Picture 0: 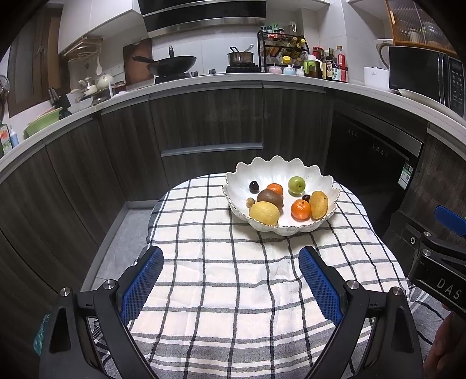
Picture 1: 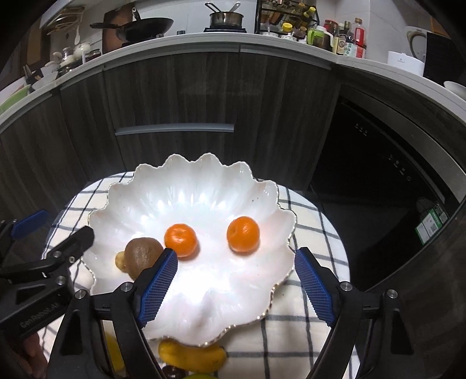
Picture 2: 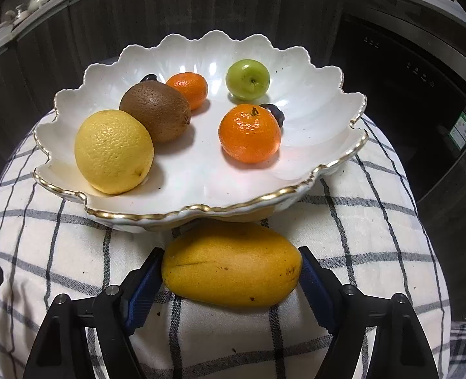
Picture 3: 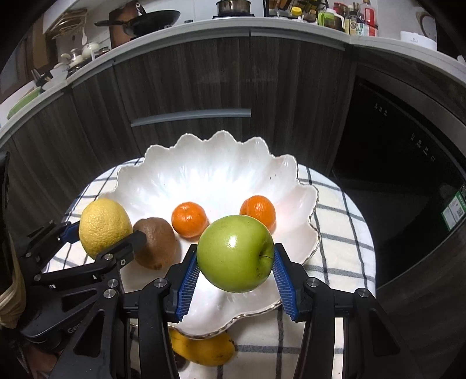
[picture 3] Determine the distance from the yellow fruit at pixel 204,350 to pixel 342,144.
About 814 mm, straight-line.
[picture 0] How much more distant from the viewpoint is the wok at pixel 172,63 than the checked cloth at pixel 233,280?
It's 489 mm deeper.
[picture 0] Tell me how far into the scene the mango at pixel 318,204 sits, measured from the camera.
That's 367 mm.
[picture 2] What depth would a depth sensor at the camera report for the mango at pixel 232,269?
The mango at pixel 232,269 sits about 86 mm away.
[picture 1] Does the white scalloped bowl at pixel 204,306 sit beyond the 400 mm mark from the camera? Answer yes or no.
no
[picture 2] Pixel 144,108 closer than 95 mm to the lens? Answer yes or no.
no
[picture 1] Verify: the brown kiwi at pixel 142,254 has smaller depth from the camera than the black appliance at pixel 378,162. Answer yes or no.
yes
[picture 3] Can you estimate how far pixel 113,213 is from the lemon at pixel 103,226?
It comes to 15 mm.
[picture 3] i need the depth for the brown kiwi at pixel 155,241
Roughly 178 mm from the viewpoint.
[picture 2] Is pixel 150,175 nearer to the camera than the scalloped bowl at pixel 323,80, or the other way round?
Pretty sure it's pixel 150,175.
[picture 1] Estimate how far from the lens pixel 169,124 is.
Estimated at 696 mm.
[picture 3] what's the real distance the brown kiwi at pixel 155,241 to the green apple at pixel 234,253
They're about 127 mm apart.
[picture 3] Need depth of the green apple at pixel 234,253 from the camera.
Its depth is about 87 mm.
